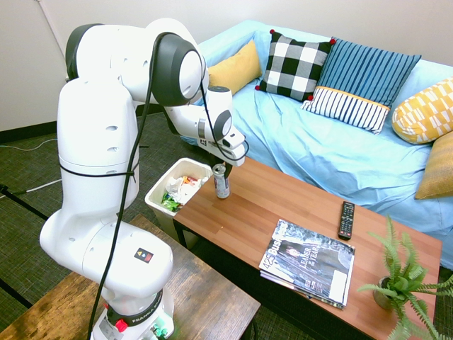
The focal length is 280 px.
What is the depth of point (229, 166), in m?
0.993
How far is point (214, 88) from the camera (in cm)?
83.1
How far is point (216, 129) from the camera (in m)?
0.788
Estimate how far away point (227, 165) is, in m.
0.997
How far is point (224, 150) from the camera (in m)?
0.958
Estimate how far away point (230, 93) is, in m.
0.847
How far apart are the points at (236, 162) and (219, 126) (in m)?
0.189
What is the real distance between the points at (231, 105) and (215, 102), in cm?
6.9
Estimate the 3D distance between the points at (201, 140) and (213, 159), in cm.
8.6
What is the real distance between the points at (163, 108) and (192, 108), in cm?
10.3
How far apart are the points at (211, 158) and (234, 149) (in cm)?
16.2
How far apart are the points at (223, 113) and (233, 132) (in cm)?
13.2
